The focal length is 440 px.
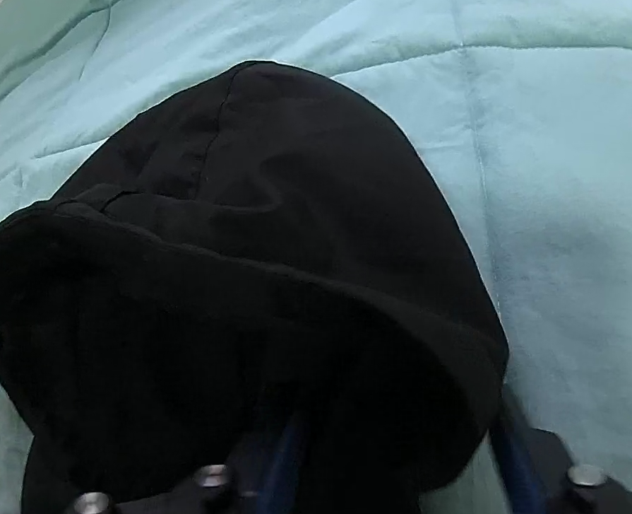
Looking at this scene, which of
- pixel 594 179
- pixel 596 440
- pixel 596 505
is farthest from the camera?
pixel 594 179

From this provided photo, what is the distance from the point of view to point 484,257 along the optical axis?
0.199 m

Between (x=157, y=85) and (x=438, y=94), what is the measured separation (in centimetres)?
24.5

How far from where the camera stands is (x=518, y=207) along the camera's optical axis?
0.201 metres

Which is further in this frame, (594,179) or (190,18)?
(190,18)

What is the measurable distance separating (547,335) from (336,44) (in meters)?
0.241

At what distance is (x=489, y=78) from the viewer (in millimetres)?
236

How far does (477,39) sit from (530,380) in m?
0.217

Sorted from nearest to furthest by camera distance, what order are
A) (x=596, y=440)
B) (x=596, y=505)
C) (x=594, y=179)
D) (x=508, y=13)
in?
(x=596, y=505) < (x=596, y=440) < (x=594, y=179) < (x=508, y=13)

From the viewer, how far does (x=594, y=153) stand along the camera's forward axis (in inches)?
7.69

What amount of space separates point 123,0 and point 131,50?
0.094 meters

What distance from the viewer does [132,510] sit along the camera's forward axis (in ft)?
0.235

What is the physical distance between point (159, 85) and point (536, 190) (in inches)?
12.34

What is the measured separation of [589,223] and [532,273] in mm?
42

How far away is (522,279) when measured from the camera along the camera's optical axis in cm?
18.7

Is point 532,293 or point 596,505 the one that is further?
point 532,293

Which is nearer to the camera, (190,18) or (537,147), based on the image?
(537,147)

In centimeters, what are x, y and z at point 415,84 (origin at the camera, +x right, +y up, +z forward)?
(5.9, 10.9, 25.3)

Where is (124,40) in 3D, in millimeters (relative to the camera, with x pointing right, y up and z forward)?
(-223, 239, 411)

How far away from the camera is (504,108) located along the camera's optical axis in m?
0.225

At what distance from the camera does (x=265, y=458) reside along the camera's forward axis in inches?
3.14

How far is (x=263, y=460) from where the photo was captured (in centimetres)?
7.9

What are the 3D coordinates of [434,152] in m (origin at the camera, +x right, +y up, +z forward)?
(0.064, 0.059, 0.231)
